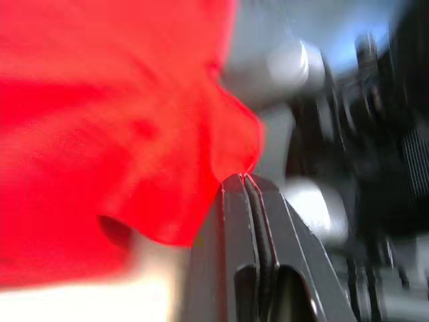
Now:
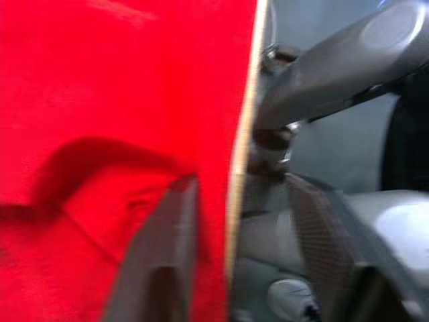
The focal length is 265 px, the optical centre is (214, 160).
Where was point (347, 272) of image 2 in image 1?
on the gripper
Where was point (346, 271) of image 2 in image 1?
on the gripper
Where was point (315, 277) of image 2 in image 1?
on the gripper
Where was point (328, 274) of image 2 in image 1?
on the gripper
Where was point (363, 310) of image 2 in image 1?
on the gripper
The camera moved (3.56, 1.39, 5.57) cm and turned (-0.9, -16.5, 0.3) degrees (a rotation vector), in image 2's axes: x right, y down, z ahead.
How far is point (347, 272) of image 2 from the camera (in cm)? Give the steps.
Same point in image 1: it moves with the camera, so can't triangulate
Depth by eye ~ 6.0 cm
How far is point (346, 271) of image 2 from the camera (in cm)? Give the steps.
Same point in image 1: it moves with the camera, so can't triangulate
Depth by eye ~ 6.0 cm
